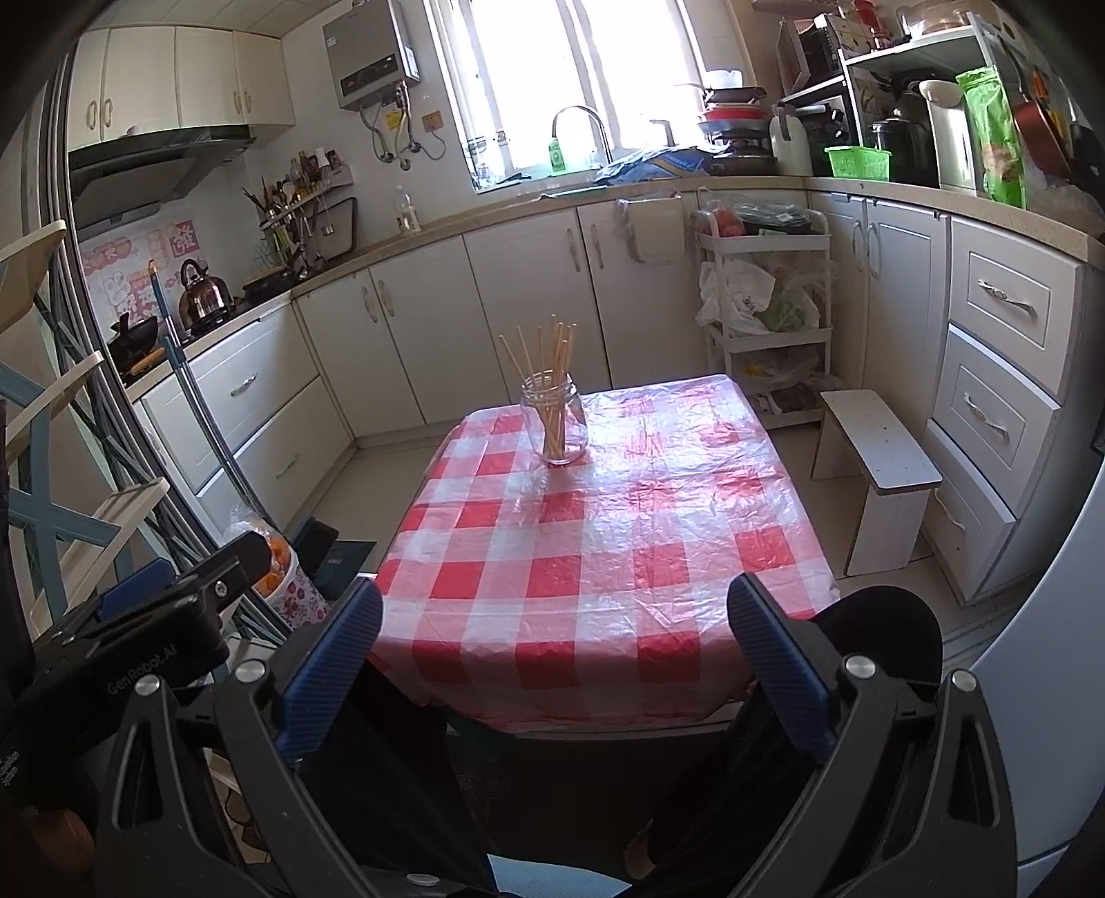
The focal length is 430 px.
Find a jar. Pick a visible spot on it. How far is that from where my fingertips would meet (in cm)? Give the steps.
Where the fingertips would meet: pixel (559, 580), depth ~ 12.9 cm
Jar: pixel (550, 407), depth ~ 55.1 cm
Forward = object depth - fingertip depth = 55.1 - 12.9 = 42.2 cm
Right of the fingertips ~ -0.7 cm
Down from the fingertips ~ -10.9 cm
Straight-line distance = sqrt(forward**2 + right**2 + down**2) = sqrt(42.2**2 + (-0.7)**2 + (-10.9)**2) = 43.6 cm
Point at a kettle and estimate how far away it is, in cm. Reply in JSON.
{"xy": [205, 304], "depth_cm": 111.9}
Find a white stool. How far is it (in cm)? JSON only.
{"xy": [861, 432], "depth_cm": 74.2}
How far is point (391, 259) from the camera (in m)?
1.246
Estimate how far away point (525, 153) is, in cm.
149.4
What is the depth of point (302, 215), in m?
1.461
